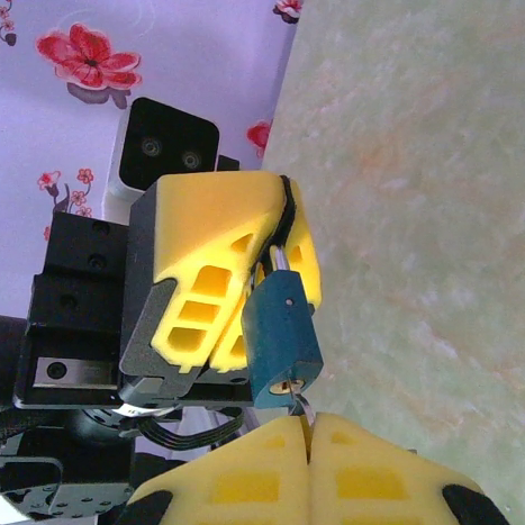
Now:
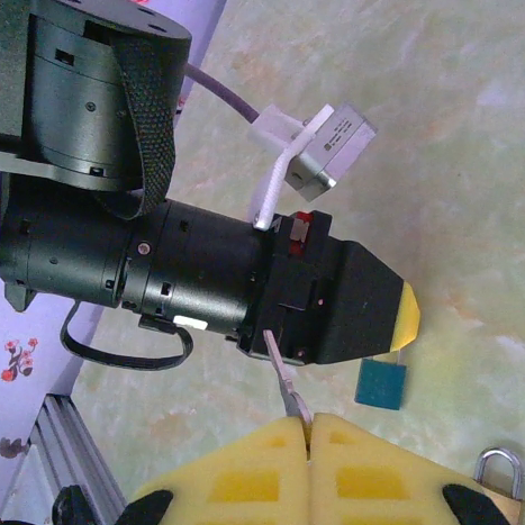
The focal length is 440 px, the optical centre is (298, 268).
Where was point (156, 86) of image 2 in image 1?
moved
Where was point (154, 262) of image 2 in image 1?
moved
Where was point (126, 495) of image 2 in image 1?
hidden
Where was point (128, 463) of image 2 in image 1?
[272, 415]
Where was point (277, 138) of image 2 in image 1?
moved
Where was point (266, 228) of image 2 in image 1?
moved
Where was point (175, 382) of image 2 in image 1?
hidden
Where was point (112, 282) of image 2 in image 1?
moved
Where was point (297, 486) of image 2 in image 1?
on the gripper
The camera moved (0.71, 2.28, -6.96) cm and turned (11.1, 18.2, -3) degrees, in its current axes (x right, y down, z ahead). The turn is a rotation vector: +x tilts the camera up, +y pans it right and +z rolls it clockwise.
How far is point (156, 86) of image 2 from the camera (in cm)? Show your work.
Same point in image 1: it moved, so can't triangulate
Depth by eye ≈ 14.2 cm
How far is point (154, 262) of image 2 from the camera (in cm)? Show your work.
Same point in image 1: it moved, so can't triangulate
Depth by eye ≈ 17.9 cm
